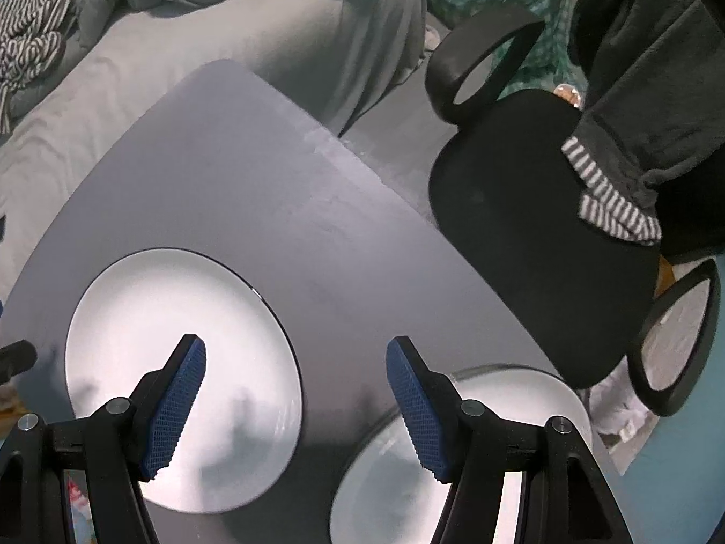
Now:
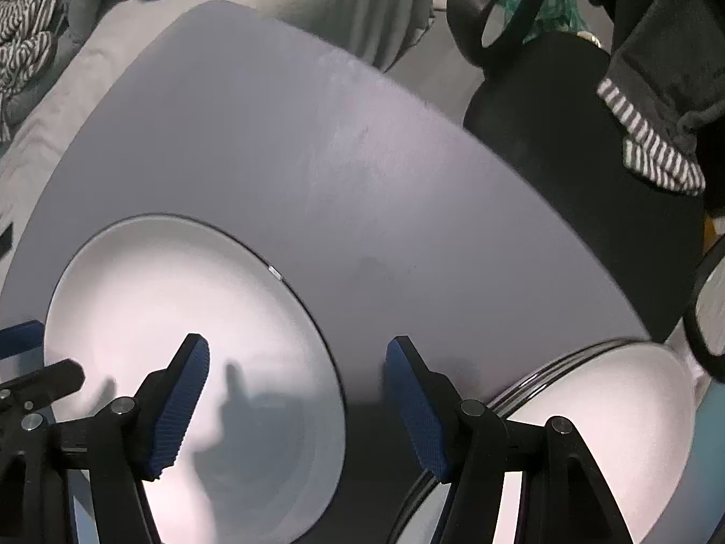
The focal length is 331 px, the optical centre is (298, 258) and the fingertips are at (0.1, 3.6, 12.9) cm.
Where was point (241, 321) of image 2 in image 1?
[226, 330]
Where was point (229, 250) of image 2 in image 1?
[220, 274]
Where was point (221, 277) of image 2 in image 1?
[212, 293]
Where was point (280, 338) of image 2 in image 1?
[257, 347]
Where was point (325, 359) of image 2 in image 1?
[292, 369]
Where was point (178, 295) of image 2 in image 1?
[176, 307]
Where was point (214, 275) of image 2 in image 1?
[206, 291]
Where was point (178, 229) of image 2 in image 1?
[179, 258]
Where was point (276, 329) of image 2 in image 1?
[254, 339]
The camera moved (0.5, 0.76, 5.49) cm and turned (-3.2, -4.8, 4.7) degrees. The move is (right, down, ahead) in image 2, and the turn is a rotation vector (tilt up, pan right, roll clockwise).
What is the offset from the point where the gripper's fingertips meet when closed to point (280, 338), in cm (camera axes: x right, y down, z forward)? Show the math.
Match in image 1: (257, 347)
Lens distortion: too large to triangulate
Depth ≈ 13.5 cm
Right of the camera = (x − centre x) × depth / focal length = (280 − 298) × 13.5 / 331 = -0.7 cm
Down from the camera = (y − centre y) × depth / focal length = (338 − 258) × 13.5 / 331 = 3.3 cm
Offset = (right, down, depth) − fingertips = (-0.7, 3.3, 13.5) − (0.1, 3.6, 12.9) = (-0.8, -0.3, 0.6) cm
Between the fingers? maybe
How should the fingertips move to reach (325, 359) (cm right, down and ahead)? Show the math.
Match in image 1: (292, 369)
Lens distortion: too large to triangulate
Depth ≈ 11.4 cm
Right of the camera = (x − centre x) × depth / focal length = (325 − 298) × 11.4 / 331 = 0.9 cm
Down from the camera = (y − centre y) × depth / focal length = (359 − 258) × 11.4 / 331 = 3.5 cm
Offset = (right, down, depth) − fingertips = (0.9, 3.5, 11.4) − (0.1, 3.6, 12.9) = (0.8, -0.1, -1.5) cm
Between the fingers? yes
